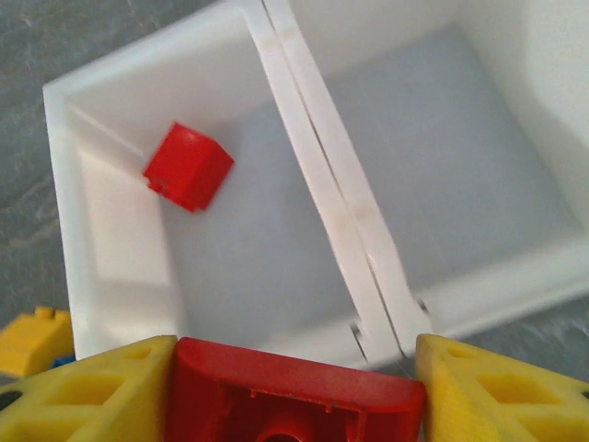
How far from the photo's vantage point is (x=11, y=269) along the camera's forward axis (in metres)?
0.255

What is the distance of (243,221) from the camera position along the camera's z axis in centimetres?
22.3

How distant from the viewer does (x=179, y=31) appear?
0.173 meters

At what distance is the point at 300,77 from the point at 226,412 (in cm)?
12.6

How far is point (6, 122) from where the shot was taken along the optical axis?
11.50 inches

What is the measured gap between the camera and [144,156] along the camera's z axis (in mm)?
237

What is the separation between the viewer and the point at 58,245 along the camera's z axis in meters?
0.252

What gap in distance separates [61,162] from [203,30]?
92 mm

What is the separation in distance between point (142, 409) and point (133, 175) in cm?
17.7

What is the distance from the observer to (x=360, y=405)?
0.225 feet

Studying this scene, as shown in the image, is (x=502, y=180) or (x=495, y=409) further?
(x=502, y=180)

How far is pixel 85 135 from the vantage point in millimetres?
185

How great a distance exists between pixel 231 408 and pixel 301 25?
0.179 meters

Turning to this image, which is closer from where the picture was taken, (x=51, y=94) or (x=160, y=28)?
(x=51, y=94)

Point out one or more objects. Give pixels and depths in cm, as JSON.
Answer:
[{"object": "containers", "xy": [322, 184], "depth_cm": 13.7}, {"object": "held red brick", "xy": [294, 397], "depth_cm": 7.0}, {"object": "lone red brick", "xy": [189, 166], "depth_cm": 20.5}]

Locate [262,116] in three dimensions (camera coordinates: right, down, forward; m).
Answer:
(-0.024, -0.067, 0.238)

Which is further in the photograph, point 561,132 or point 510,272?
point 561,132

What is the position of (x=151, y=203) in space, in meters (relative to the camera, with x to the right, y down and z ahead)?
(-0.092, -0.009, 0.226)
